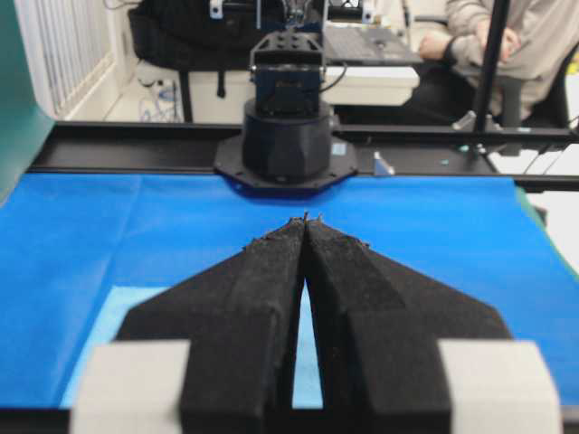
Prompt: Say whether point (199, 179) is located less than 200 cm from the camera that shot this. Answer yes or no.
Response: yes

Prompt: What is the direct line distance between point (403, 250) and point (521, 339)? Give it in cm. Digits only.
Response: 17.0

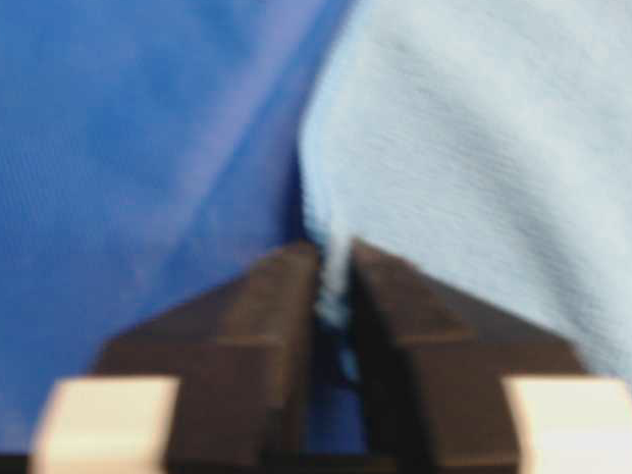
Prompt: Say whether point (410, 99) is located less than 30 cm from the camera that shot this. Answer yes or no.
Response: yes

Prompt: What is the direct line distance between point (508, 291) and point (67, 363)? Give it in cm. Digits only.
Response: 10.9

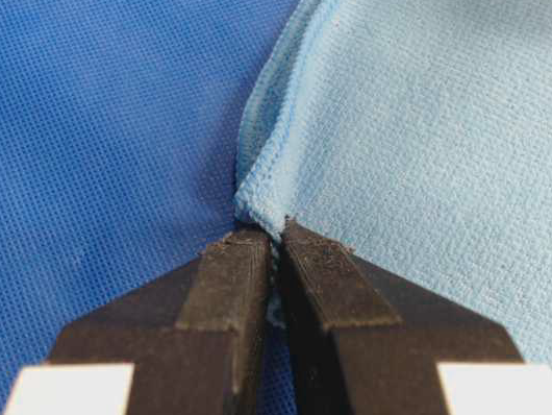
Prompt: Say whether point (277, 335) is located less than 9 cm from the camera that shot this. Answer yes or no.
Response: no

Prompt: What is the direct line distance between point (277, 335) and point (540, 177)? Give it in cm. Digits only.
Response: 7.9

